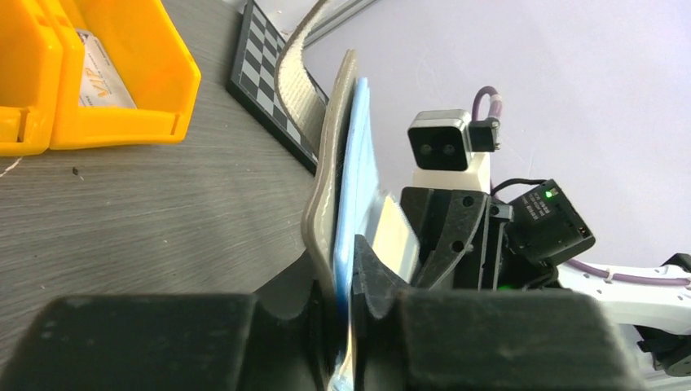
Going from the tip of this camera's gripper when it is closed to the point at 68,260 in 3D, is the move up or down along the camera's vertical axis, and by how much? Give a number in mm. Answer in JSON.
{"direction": "down", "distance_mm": 24}

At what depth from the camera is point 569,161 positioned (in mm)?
719

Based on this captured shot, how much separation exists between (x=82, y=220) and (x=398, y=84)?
716 millimetres

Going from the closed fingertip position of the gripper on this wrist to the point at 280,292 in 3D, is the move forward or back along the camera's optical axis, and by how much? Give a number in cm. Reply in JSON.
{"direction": "back", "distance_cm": 6.7}

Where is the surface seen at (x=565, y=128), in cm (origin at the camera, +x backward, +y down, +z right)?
(-71.7, -14.0, 45.3)

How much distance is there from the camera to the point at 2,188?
21.5 centimetres

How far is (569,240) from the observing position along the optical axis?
0.28 metres

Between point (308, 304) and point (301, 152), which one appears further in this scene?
point (301, 152)

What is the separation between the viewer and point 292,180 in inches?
22.00

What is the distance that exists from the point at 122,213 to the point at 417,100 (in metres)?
0.68

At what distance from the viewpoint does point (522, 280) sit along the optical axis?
0.32 meters

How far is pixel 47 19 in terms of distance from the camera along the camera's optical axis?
0.651 feet

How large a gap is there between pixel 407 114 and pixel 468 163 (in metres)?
0.60

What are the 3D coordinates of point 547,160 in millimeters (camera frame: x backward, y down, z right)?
(-732, -74, 423)

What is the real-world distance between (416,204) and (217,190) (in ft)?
0.78

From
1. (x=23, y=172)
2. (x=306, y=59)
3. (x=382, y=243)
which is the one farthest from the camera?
(x=306, y=59)

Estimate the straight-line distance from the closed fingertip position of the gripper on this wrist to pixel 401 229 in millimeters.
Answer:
59

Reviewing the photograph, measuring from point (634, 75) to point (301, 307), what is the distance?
866 millimetres

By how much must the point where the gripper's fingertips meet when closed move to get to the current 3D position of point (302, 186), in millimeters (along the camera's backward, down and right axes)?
(-431, -34, -67)

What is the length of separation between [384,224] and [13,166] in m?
0.24

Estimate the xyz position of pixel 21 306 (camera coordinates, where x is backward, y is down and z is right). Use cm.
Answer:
(-19.8, 6.3, -18.4)

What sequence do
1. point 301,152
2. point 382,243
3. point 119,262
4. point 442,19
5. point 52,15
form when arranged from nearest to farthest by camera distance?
point 382,243
point 52,15
point 119,262
point 301,152
point 442,19

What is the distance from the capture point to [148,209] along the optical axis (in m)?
0.30

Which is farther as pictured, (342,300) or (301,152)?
(301,152)

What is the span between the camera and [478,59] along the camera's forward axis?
765mm

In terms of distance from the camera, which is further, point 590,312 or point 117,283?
point 117,283

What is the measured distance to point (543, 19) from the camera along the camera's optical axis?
2.355 feet
